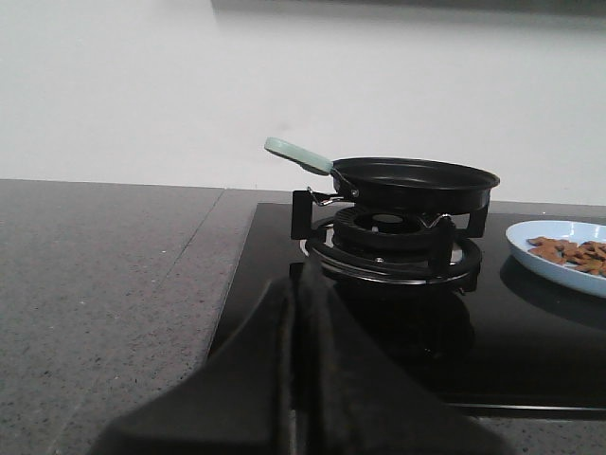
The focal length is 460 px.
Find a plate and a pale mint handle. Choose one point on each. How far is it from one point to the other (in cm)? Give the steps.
Plate: pixel (575, 231), depth ≈ 54.6 cm
Pale mint handle: pixel (312, 161), depth ≈ 39.9 cm
Difference across the image ≈ 31.6 cm
Depth difference = 54.6 - 39.9 = 14.7 cm
Distance = √(difference across the image² + depth difference²) = √(31.6² + 14.7²) = 34.9 cm
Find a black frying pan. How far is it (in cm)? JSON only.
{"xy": [361, 180], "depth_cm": 40.2}
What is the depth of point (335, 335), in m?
0.09
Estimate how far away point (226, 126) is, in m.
0.72
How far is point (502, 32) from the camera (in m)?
0.68
